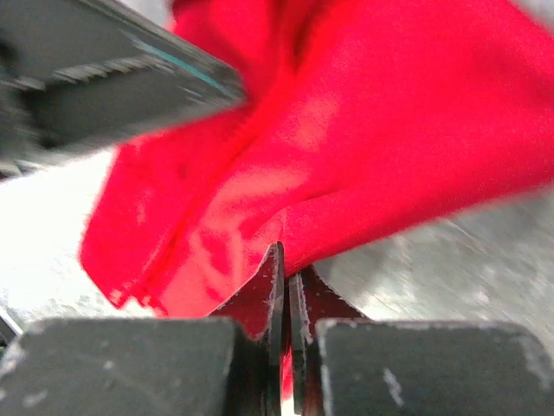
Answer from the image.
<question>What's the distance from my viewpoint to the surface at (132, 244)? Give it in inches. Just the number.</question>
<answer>8.8</answer>
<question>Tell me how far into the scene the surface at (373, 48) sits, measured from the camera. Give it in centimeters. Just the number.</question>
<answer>12.6</answer>
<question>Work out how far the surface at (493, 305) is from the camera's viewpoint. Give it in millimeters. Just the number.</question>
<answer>129</answer>
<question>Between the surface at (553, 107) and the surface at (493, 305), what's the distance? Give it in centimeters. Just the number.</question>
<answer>6.8</answer>
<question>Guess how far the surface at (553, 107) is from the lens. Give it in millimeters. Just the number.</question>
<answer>105</answer>
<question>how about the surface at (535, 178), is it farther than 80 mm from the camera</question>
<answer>yes</answer>
